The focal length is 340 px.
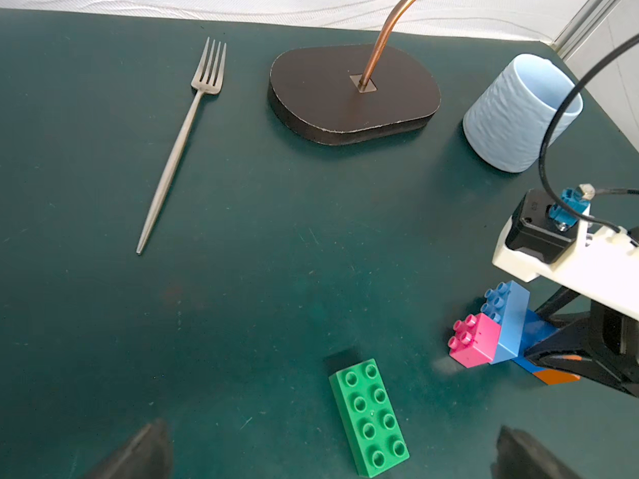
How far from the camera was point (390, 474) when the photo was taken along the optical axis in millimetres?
226

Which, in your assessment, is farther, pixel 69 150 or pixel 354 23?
pixel 354 23

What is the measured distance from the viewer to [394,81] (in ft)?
1.321

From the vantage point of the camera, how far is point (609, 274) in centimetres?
19.4

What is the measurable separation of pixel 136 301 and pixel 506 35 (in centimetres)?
66.8

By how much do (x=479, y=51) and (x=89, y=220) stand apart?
57.1cm

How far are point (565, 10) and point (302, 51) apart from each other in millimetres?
505

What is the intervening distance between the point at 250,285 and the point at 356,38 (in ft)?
1.175

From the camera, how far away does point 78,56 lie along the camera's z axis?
32.0cm

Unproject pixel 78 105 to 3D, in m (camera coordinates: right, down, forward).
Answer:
(-0.198, -0.103, 0.298)

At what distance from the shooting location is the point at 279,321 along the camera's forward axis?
25.7 centimetres

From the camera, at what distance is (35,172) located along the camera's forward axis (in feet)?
0.858

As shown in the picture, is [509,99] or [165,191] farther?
[509,99]

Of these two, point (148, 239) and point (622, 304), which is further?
point (148, 239)

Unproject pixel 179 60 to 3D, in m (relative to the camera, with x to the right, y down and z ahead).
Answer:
(-0.137, -0.164, 0.353)

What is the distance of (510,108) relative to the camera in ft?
1.172

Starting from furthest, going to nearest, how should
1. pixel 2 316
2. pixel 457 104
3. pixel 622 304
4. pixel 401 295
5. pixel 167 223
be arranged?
pixel 457 104 → pixel 401 295 → pixel 167 223 → pixel 2 316 → pixel 622 304

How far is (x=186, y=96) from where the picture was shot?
33.5 cm

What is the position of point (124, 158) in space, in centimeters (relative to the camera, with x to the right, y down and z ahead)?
(-15.6, -6.0, 28.6)

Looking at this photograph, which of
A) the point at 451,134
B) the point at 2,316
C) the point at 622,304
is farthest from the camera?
the point at 451,134

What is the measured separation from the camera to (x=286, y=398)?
0.764 feet

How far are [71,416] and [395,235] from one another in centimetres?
26.8

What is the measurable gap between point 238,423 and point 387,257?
174 mm
